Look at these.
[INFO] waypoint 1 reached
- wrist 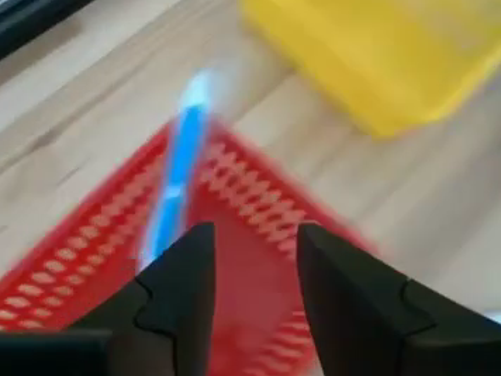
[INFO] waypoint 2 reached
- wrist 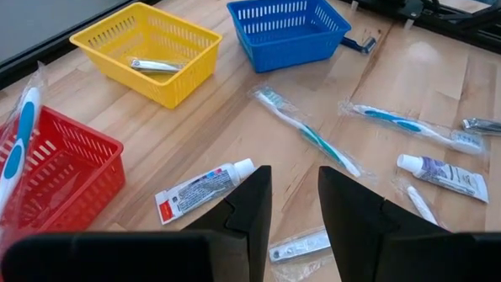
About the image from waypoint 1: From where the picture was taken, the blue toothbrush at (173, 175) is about 20.2 centimetres away.
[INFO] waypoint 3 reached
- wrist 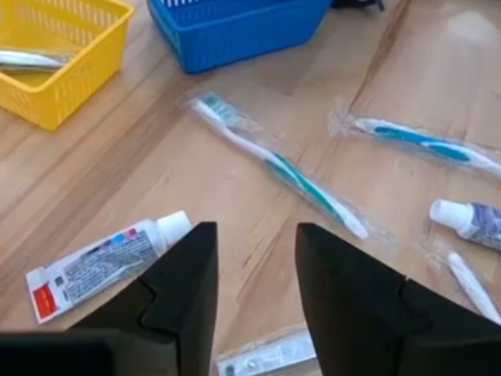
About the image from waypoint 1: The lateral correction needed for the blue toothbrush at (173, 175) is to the left.
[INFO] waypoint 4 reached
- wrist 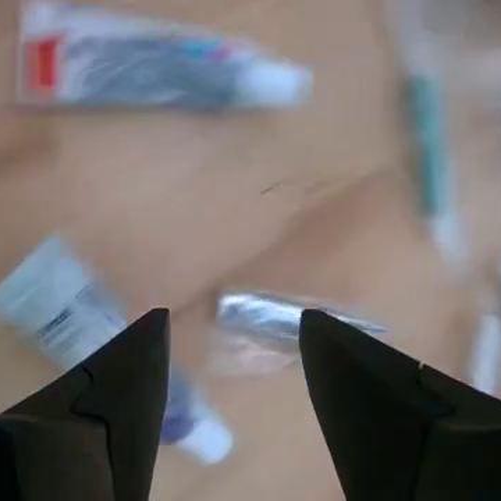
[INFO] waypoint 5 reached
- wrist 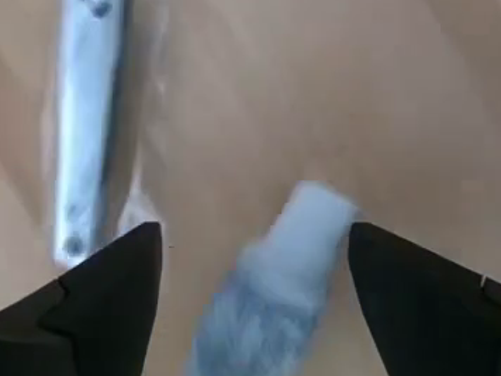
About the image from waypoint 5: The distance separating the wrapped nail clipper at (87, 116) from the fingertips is 5.7 centimetres.
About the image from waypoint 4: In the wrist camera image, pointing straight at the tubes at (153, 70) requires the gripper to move up.
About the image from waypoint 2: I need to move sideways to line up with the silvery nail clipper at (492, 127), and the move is 28.1 centimetres to the right.
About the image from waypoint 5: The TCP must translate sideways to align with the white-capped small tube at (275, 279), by 0.5 centimetres to the right.
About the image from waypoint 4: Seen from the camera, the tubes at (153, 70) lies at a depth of 16.0 centimetres.
